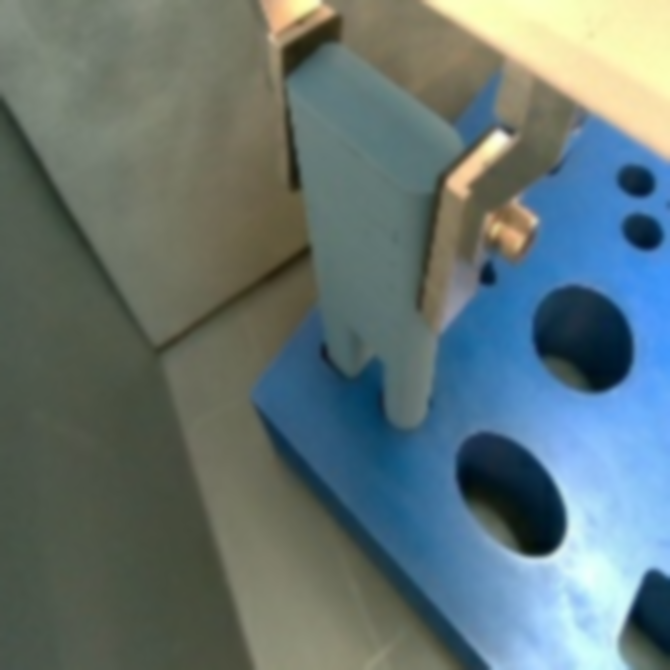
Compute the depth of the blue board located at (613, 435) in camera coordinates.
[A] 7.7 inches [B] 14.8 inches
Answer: A
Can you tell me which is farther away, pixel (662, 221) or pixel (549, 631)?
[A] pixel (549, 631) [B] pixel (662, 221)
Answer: B
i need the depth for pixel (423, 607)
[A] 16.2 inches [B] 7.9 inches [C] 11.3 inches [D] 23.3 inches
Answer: B
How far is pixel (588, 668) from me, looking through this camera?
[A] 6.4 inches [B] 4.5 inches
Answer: A
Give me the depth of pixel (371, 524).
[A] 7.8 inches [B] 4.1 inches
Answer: A
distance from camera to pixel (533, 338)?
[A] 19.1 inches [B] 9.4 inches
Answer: B
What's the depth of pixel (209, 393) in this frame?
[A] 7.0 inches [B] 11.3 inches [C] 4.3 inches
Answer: B
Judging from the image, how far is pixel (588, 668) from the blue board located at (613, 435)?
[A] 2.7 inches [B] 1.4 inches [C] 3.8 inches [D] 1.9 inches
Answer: A
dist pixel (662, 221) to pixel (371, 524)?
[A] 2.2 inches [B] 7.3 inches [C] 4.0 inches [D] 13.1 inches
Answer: B
